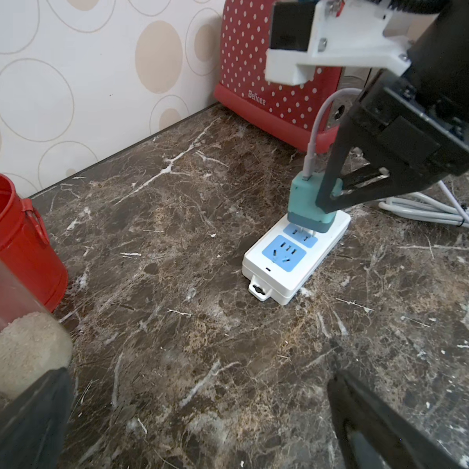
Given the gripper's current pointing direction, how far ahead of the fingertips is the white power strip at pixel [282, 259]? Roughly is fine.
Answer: around 0.16 m
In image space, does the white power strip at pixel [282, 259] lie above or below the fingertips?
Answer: above
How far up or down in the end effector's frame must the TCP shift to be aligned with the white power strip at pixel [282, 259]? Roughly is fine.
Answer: down by 0.05 m
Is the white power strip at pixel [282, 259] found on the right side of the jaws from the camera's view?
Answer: yep
